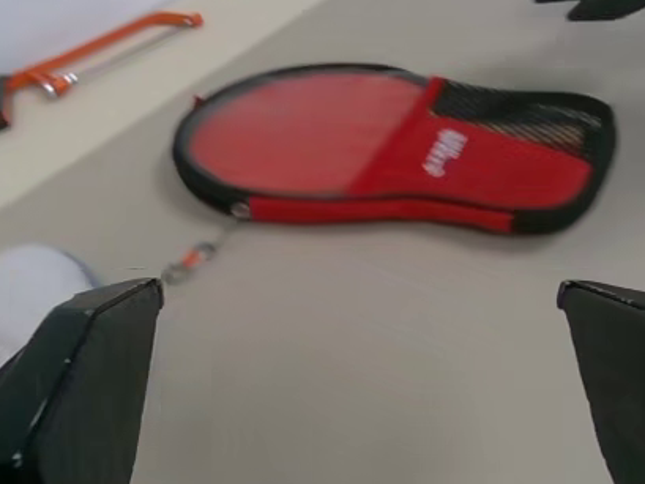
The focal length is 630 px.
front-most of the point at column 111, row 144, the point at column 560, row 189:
The point at column 560, row 189
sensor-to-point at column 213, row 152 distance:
391 millimeters
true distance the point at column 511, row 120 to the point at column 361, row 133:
88 millimeters
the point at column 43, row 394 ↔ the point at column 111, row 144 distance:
410 millimeters
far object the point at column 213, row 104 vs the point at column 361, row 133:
The point at column 213, row 104
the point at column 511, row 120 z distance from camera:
363 millimeters
